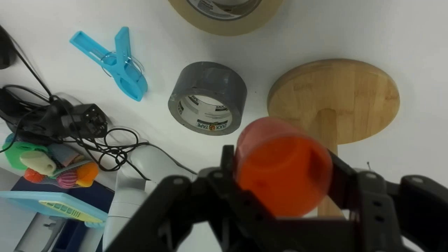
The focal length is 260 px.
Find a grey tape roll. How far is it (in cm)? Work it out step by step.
Pixel: (210, 80)
Endpoints: (175, 85), (243, 112)
Span in pixels = √((243 − 175)² + (112 − 85)²) = 73 px
Actual span ≈ 9.4 cm
Depth = focal length × actual span ÷ span in pixels = 260 × 9.4 ÷ 73 = 33.5 cm
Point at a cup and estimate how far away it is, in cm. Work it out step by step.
Pixel: (285, 175)
Endpoints: (241, 133), (322, 200)
Span in pixels = √((322 − 241)² + (200 − 133)²) = 105 px
Actual span ≈ 6.2 cm
Depth = focal length × actual span ÷ span in pixels = 260 × 6.2 ÷ 105 = 15.4 cm
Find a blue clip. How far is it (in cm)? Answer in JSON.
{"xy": [122, 67], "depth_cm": 34.2}
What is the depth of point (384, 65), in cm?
28.3
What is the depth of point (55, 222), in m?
1.015
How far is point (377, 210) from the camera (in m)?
0.091
